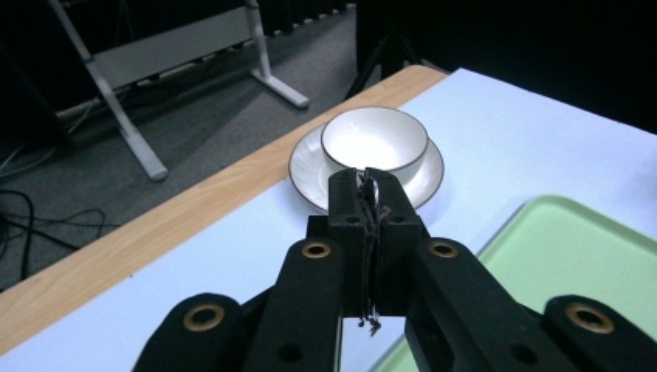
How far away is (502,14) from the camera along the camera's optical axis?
3.337 feet

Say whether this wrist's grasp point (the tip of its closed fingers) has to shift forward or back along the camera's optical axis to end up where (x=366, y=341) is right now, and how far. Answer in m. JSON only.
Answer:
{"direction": "forward", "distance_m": 0.173}

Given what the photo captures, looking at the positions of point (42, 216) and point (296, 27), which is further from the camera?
point (296, 27)

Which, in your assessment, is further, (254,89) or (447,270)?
(254,89)

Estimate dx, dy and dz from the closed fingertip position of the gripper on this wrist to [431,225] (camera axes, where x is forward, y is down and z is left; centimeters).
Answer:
(25.4, 3.5, -10.3)

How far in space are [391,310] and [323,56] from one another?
2167 mm

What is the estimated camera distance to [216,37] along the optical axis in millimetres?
1635

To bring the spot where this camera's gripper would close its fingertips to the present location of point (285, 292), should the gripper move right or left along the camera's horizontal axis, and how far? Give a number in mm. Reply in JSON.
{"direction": "left", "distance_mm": 17}

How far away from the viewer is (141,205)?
1.297 m

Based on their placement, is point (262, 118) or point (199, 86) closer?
point (262, 118)

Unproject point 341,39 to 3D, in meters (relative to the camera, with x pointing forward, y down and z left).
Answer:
(2.239, -0.980, -0.086)

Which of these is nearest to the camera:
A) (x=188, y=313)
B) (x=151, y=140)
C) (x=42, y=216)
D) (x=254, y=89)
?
(x=188, y=313)

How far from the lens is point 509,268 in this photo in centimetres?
32.3

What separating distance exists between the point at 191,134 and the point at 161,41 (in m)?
0.421

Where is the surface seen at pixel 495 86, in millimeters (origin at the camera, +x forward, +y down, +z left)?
(560, -168, -278)

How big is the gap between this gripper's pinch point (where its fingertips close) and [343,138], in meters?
0.290

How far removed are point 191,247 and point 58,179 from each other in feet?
4.854

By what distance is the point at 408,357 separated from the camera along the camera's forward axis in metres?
0.271

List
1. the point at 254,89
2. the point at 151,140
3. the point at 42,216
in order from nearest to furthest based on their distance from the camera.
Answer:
the point at 42,216 < the point at 151,140 < the point at 254,89

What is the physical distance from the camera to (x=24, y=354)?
29.7 centimetres

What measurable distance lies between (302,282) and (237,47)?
7.889 feet

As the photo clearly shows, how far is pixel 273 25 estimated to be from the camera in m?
2.270

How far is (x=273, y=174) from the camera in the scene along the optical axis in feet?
1.532

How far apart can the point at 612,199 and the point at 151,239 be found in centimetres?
53.8

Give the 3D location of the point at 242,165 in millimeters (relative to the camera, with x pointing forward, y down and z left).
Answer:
(486, -31, 124)

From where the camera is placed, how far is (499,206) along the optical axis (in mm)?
381

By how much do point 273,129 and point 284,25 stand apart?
44.04 inches
